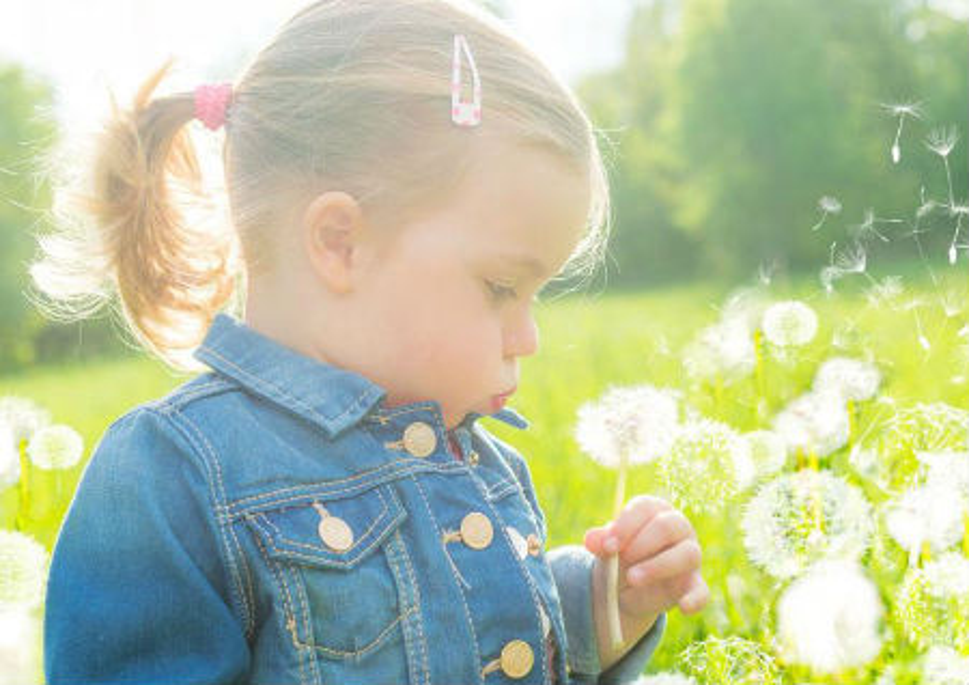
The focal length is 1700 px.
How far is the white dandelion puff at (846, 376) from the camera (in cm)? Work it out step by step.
Opposite edges: (817, 371), (879, 388)
Actual size ≈ 3.8 cm
Size in pixels = √((879 - 817)² + (388 - 371)²) = 64 px
Depth = focal length × actual size / size in pixels = 1700 × 3.8 / 64 = 100.9 cm
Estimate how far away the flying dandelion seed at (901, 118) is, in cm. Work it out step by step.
Opposite edges: (889, 103), (898, 163)
Actual size ≈ 3.1 cm
Size in pixels = √((898 - 889)² + (163 - 103)²) = 61 px
Depth = focal length × actual size / size in pixels = 1700 × 3.1 / 61 = 86.4 cm
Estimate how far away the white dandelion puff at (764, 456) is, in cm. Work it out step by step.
Opposite edges: (760, 429), (773, 474)
Actual size ≈ 2.7 cm
Size in pixels = √((773 - 760)² + (474 - 429)²) = 47 px
Depth = focal length × actual size / size in pixels = 1700 × 2.7 / 47 = 97.7 cm
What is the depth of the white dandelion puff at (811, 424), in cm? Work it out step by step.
Opposite edges: (773, 424), (850, 424)
Actual size ≈ 4.5 cm
Size in pixels = 850 - 773 = 77 px
Depth = focal length × actual size / size in pixels = 1700 × 4.5 / 77 = 99.4 cm
